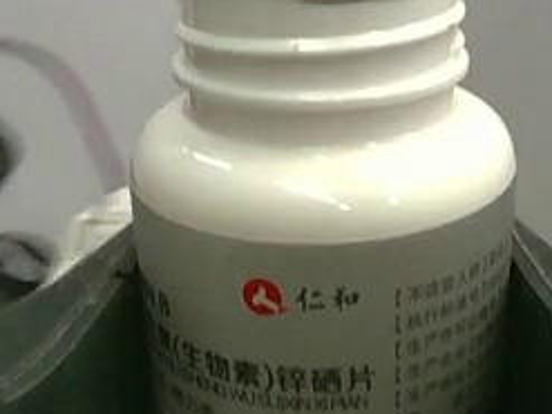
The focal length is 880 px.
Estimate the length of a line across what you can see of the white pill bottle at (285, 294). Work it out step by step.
Real span ≈ 4.4 cm
Endpoints: (146, 294), (503, 294)
Span in the image = 503 - 146 = 357 px
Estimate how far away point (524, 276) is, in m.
0.114
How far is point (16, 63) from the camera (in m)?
0.879
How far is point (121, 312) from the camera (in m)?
0.107
